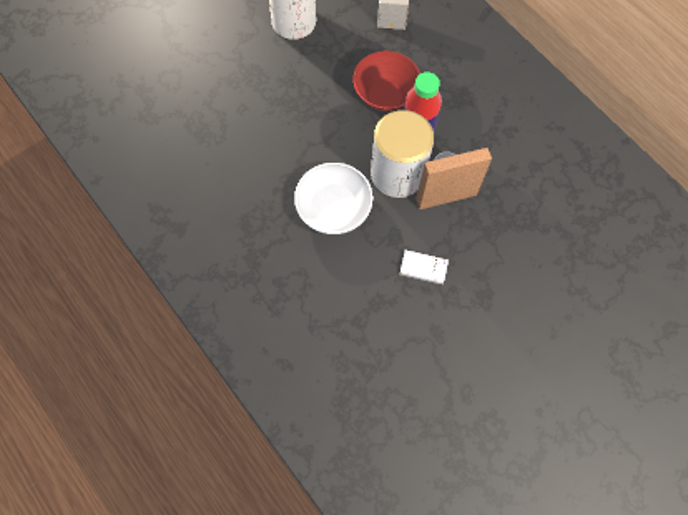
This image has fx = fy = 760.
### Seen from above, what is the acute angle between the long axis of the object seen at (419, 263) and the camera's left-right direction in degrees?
14 deg

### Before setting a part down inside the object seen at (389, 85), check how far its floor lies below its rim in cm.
4.0 cm

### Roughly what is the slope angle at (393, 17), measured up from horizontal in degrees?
90 deg

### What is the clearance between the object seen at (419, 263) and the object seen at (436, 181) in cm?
6.4 cm

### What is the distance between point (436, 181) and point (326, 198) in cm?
15.6 cm

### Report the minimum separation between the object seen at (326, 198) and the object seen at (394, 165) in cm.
1.1 cm

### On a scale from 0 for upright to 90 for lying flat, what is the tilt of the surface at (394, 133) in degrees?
90 deg

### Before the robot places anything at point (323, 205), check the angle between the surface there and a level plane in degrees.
0 deg

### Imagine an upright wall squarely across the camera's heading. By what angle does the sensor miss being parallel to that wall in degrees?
70 deg

